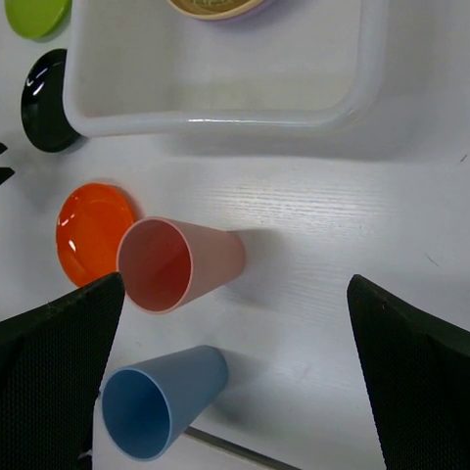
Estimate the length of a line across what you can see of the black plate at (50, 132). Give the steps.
Real size ≈ 14.3 cm
Opposite edges: (39, 59), (54, 151)
Apparent size = √((54 - 39)² + (151 - 59)²) = 93 px
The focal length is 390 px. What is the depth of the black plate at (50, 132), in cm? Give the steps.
Depth = focal length × real size / apparent size = 390 × 14.3 / 93 = 60.0 cm
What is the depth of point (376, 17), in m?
0.259
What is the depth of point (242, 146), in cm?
44.2
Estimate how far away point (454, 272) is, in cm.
34.8
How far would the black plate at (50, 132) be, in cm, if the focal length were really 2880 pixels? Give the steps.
Depth = focal length × real size / apparent size = 2880 × 14.3 / 93 = 442.8 cm
